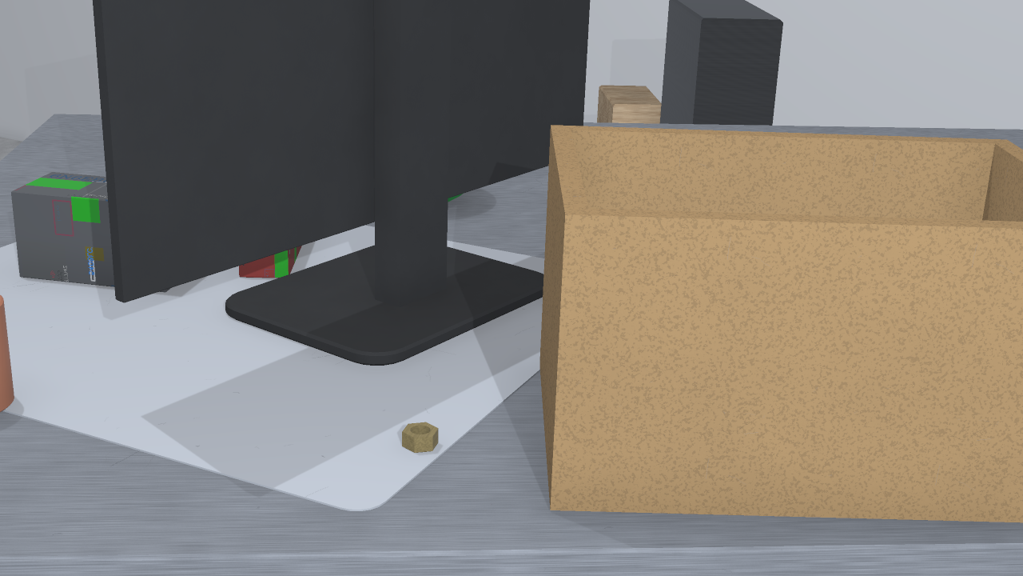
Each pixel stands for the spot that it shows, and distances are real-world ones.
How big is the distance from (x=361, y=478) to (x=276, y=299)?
27.0 centimetres

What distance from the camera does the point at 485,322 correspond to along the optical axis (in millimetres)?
960

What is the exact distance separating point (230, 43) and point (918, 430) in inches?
18.54

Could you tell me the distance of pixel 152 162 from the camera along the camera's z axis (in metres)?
0.78

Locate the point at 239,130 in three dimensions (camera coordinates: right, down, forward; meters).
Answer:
(-0.175, -0.102, 0.826)

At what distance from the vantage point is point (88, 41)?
4539mm

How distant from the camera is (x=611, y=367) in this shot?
0.68 m

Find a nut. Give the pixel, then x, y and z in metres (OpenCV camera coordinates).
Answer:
[419,437], at (-0.054, 0.089, 0.762)

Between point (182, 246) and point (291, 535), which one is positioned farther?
point (182, 246)

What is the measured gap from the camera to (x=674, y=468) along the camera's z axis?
69.8 centimetres

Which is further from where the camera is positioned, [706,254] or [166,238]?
[166,238]

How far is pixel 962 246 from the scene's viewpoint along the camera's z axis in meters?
0.66

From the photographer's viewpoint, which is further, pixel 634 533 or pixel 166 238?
pixel 166 238

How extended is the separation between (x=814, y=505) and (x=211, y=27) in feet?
1.50

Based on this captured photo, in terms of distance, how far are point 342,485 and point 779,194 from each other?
0.34 metres

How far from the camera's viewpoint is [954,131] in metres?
1.64

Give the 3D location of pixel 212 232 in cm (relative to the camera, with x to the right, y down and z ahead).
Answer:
(-19.3, -3.6, 82.8)

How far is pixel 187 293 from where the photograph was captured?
1.00 meters
